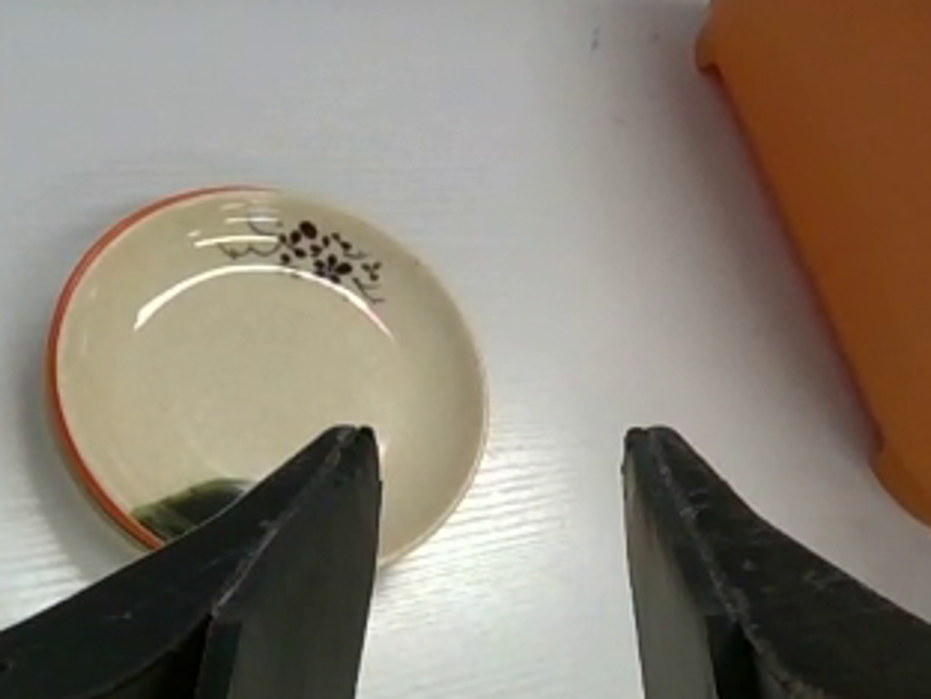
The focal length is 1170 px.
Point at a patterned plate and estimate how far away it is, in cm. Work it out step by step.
Location: (231, 324)
Edge pixels: (48, 357), (482, 385)
Apparent size = √((482 − 48)² + (385 − 357)²) = 435 px
Real size ≈ 15.6 cm
Distance = focal length × real size / apparent size = 1170 × 15.6 / 435 = 42.0 cm
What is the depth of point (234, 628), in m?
0.082
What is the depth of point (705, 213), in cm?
59.2
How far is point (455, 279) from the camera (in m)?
0.499
